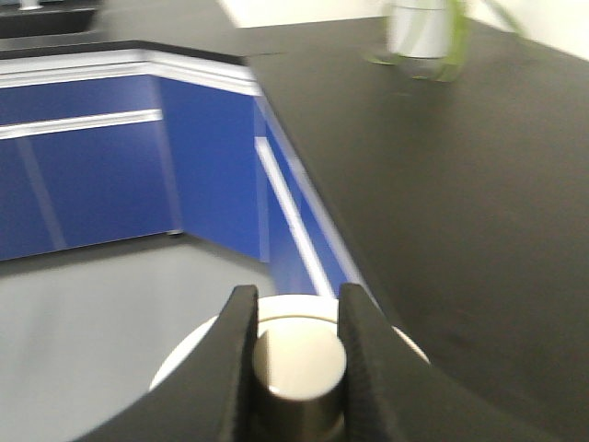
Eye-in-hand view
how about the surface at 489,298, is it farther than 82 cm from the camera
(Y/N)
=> N
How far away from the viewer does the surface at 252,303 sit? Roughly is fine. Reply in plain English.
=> The distance from the camera to the surface at 252,303 is 11 cm.
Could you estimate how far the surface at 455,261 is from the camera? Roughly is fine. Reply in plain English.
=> The camera is separated from the surface at 455,261 by 48 cm.
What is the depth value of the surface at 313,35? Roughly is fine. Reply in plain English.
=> The photo places the surface at 313,35 at a depth of 129 cm.
